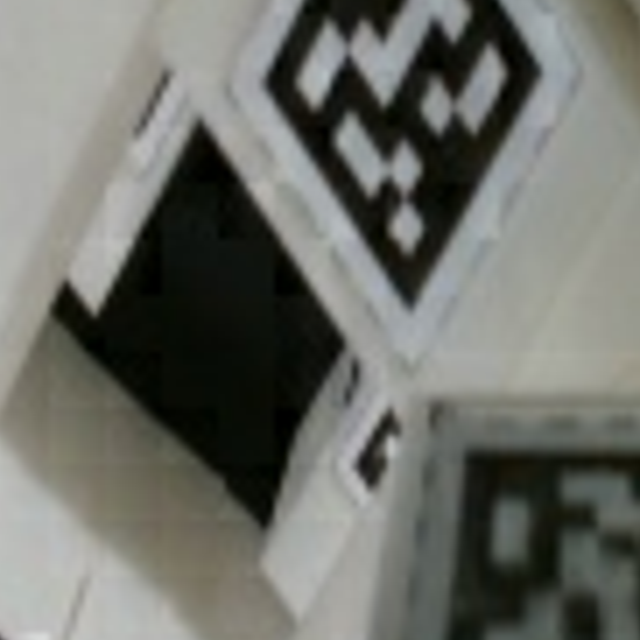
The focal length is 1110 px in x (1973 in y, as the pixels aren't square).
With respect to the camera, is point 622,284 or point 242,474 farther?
point 242,474

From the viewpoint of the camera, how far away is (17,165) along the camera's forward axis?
0.114m

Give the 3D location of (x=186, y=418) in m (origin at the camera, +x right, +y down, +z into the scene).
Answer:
(-0.025, 0.011, 0.220)

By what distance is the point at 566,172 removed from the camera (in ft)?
0.351

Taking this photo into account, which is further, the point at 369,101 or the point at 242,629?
the point at 242,629

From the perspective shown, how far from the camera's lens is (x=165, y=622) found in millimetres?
207

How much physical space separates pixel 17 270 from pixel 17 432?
0.089 m

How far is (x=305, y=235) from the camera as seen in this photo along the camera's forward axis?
0.370 ft

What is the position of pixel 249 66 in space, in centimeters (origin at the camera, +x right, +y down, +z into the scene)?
(-0.7, -1.4, 11.0)

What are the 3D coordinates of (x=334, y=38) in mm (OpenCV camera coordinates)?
(1, -15, 109)

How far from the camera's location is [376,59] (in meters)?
0.108

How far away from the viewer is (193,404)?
21.9 cm

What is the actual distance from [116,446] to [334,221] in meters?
0.107

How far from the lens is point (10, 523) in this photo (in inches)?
7.99

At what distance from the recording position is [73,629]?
20.7 cm

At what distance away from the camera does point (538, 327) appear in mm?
111

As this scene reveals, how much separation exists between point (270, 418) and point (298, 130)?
0.107 meters

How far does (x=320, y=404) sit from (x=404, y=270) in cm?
9.5

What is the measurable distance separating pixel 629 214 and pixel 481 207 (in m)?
0.015
